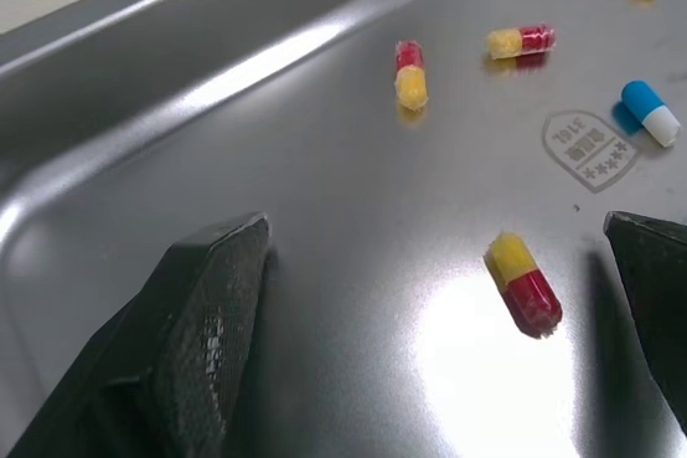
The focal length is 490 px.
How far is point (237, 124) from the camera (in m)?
0.123
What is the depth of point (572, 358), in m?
0.094
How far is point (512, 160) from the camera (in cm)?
11.8
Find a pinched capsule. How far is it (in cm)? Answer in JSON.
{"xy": [509, 44], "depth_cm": 13.3}
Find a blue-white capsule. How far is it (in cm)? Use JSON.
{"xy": [646, 106], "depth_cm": 12.1}
